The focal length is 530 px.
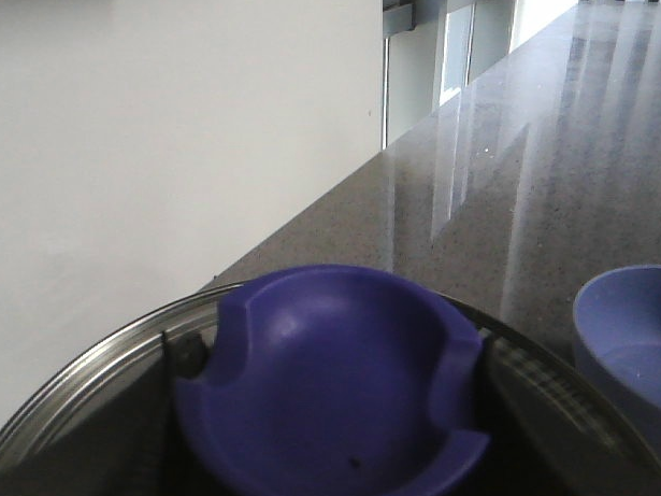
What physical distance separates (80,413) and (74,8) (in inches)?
12.36

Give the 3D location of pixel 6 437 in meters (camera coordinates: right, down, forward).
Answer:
(-0.097, 0.057, 0.164)

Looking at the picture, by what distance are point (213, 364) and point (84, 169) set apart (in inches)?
11.65

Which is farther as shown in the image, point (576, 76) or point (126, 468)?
point (576, 76)

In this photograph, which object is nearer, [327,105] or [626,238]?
[626,238]

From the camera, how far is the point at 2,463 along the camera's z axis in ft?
0.217

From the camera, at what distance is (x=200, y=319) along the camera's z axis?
0.625 ft

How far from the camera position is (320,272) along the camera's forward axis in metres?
0.122

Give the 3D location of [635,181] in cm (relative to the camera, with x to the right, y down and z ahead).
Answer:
(37.5, -8.2, 65.3)

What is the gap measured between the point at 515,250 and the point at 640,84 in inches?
27.33

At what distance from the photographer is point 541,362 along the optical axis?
17.5cm

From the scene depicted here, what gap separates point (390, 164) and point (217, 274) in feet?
1.057

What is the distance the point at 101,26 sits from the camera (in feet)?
1.099

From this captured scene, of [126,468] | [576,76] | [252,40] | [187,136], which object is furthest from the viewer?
[576,76]

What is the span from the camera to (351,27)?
60.0 centimetres

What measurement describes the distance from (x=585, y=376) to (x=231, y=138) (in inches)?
13.08

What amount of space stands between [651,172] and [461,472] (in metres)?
0.717

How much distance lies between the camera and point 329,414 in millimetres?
102

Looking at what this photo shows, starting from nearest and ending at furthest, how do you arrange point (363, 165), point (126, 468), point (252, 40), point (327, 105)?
point (126, 468)
point (252, 40)
point (327, 105)
point (363, 165)

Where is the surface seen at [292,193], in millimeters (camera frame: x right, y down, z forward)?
(-42, -61, 587)

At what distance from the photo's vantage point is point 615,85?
1.001 metres

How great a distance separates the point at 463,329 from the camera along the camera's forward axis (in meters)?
0.109
